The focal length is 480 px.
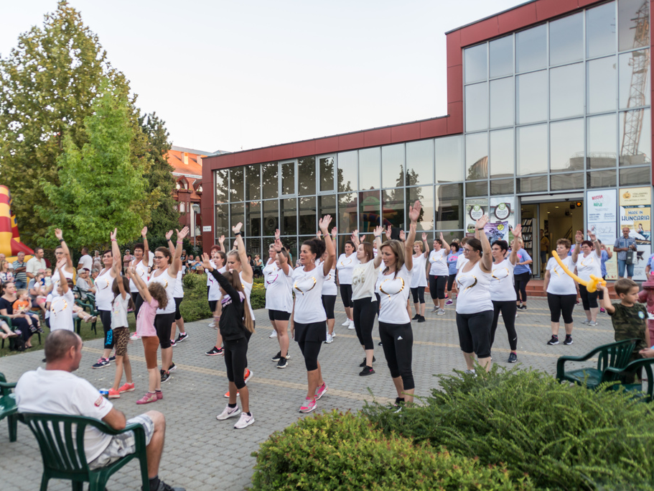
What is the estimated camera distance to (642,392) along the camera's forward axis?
3998mm

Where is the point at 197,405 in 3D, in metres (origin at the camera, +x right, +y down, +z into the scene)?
(-1.63, 2.01, 6.06)

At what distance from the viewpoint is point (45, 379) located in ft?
10.4

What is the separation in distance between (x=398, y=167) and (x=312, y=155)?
4.57 meters

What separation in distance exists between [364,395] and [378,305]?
85.5 inches

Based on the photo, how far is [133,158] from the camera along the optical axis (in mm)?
23622

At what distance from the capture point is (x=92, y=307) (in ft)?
39.7

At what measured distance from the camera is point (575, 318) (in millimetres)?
11923

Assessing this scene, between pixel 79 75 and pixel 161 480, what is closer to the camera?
pixel 161 480

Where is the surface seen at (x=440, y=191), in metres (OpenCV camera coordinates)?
(4.66, -2.22, 20.08)

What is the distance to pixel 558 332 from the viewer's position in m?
9.20

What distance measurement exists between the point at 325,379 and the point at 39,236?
1944 centimetres

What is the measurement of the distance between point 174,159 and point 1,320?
4748cm

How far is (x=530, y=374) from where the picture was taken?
406 cm

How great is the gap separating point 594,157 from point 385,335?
1499 cm

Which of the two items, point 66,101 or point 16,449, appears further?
point 66,101

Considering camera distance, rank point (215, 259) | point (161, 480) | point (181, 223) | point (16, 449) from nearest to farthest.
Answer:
point (161, 480) < point (16, 449) < point (215, 259) < point (181, 223)

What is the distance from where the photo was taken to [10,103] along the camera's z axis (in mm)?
21911

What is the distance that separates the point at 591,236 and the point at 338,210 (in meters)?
13.4

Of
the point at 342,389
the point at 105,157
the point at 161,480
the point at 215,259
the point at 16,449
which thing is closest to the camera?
the point at 161,480

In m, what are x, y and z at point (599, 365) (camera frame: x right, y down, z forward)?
(2.89, 1.28, 5.24)

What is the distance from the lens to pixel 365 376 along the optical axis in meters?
7.16

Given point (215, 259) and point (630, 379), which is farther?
point (215, 259)
